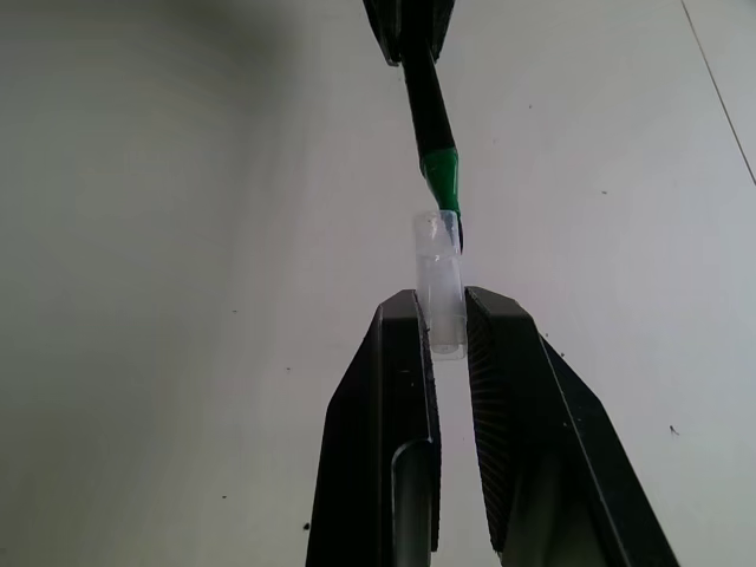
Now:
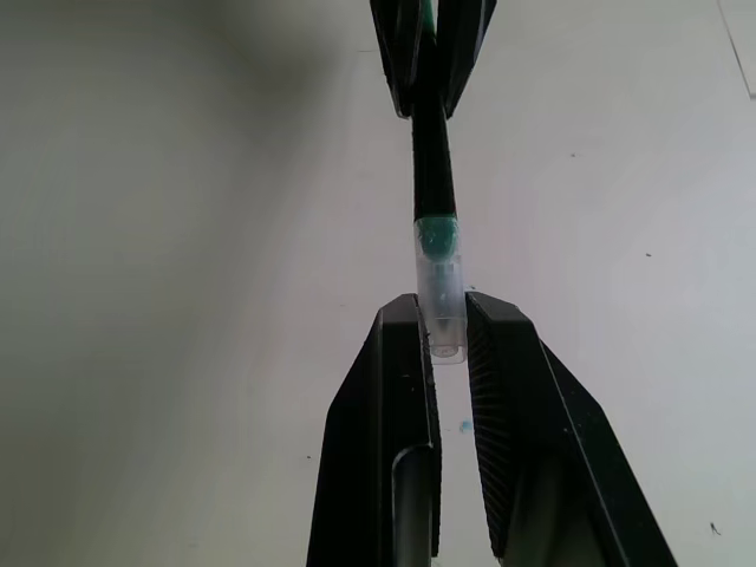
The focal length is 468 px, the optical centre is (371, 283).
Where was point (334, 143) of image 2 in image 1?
[287, 93]
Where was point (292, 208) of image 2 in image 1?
[251, 151]
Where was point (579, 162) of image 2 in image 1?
[513, 101]
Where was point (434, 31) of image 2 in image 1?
out of view
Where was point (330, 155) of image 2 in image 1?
[284, 104]
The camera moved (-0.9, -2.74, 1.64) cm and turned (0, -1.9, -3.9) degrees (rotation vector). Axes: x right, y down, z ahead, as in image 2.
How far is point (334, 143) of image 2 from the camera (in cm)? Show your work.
Match in image 1: (287, 93)
Lens distortion: small
Corrected for the turn = (287, 93) rotated by (0, 1.9, 3.9) degrees = (316, 89)
Shift in y = 89 - 143 = -54 px
Pixels from centre = 89 - 283 = -194 px
Depth = (focal length * move down - pixels from centre * move ahead) / shift = (468 * (-2.74) - (-194) * 1.64) / (-54) = (-1282.32 - (-318.16)) / (-54) = -964.16 / (-54) = 17.9 cm
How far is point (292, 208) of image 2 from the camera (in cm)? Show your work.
Match in image 1: (251, 151)
Lens distortion: small
Corrected for the turn = (251, 151) rotated by (0, 1.9, 3.9) degrees = (277, 145)
Shift in y = 145 - 208 = -63 px
Pixels from centre = 145 - 283 = -138 px
Depth = (focal length * move down - pixels from centre * move ahead) / shift = (468 * (-2.74) - (-138) * 1.64) / (-63) = (-1282.32 - (-226.32)) / (-63) = -1056 / (-63) = 16.8 cm
